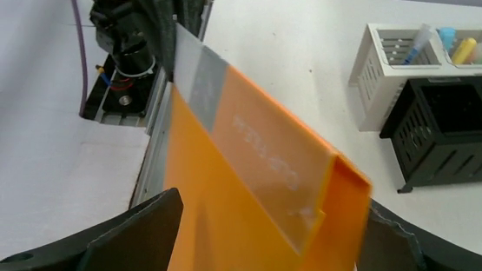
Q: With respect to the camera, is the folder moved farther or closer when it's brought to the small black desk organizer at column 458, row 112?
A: Farther
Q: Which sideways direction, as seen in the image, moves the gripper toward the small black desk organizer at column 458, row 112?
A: Right
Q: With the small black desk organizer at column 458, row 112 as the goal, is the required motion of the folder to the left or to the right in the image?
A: Right
